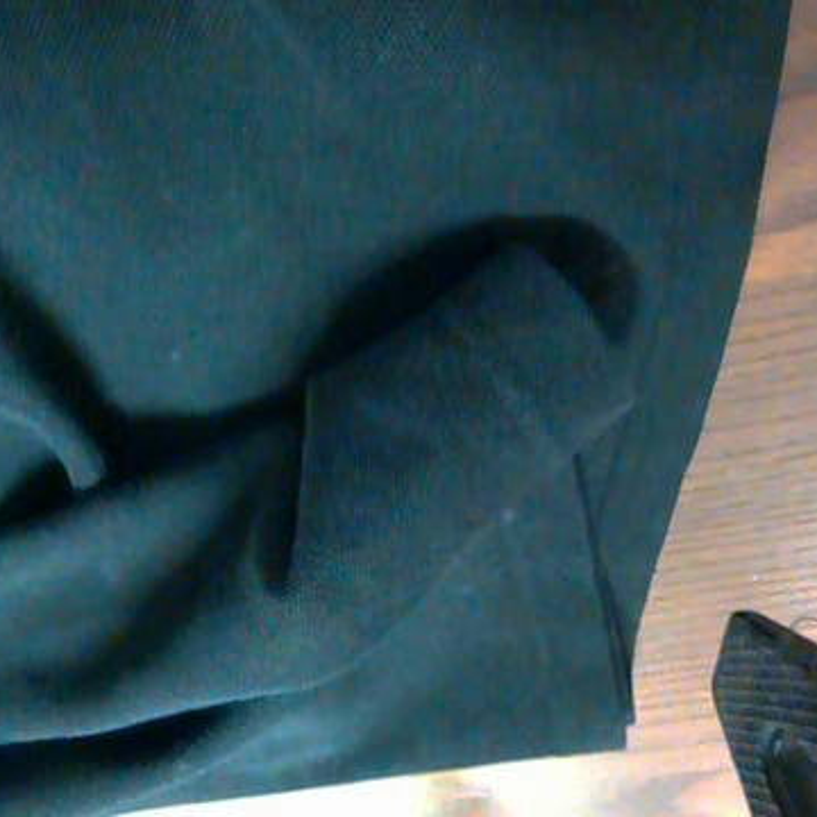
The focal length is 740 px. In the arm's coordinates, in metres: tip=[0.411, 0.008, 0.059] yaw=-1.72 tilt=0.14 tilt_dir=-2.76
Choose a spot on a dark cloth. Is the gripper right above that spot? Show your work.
Dark cloth: at (180, 314)
Going straight down, the gripper lands at: (333, 513)
Gap right in the picture ≈ -0.027 m
Gap up in the picture ≈ 0.021 m
Picture right, in the arm's axes = (cos(yaw), sin(yaw)) = (cos(-1.72), sin(-1.72)) = (-0.149, -0.989)
Picture up, in the arm's axes = (-sin(yaw), cos(yaw)) = (0.989, -0.149)
Move = gap right × picture right + gap up × picture up = -0.027 × (-0.149, -0.989) + 0.021 × (0.989, -0.149) = (0.025, 0.024) m
Goal = tip + move = (0.411, 0.008) + (0.025, 0.024) = (0.436, 0.032) m
Length of the move = √(0.025² + 0.024²) = 0.035 m
Lined up (within 0.02 m)? 0.035 ≥ 0.02, so no
